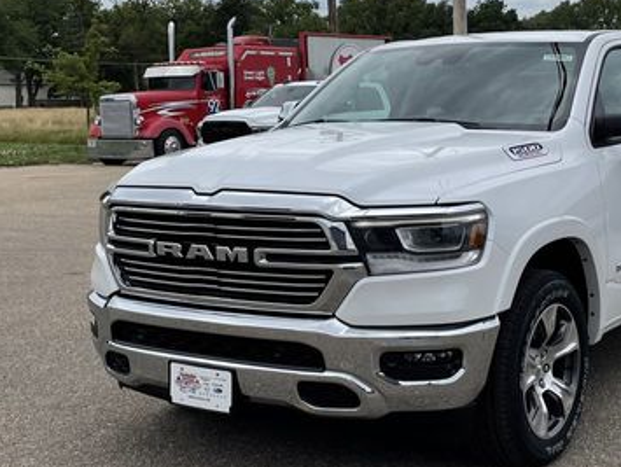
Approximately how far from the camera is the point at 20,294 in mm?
8230

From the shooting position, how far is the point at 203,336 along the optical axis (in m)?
3.95

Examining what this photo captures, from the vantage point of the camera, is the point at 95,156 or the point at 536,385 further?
the point at 95,156

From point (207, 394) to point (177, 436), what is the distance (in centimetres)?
87

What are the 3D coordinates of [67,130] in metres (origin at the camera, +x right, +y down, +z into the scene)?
(-8.38, -3.63, 37.24)

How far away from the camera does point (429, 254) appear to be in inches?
143

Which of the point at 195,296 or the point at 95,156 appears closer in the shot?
the point at 195,296

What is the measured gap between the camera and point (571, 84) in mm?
4692

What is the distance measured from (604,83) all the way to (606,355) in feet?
5.71

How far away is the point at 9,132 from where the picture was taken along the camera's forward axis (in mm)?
37369

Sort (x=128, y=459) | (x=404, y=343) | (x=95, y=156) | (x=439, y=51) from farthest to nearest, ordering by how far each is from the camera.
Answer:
(x=95, y=156) > (x=439, y=51) > (x=128, y=459) > (x=404, y=343)

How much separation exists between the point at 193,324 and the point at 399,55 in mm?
2299

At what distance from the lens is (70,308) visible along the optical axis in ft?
24.9

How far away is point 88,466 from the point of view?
14.4 feet

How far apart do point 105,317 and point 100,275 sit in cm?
22

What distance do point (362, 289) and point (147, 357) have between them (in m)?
0.97

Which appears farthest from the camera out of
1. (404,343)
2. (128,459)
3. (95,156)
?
(95,156)

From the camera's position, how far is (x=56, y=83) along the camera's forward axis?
195 feet

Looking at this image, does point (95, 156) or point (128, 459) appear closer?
point (128, 459)

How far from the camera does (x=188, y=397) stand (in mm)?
3969

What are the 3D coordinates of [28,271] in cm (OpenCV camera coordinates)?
(-240, 32, 929)

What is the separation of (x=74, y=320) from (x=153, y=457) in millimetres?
2889

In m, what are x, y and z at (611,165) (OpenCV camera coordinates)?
(1.36, -0.31, 4.54)
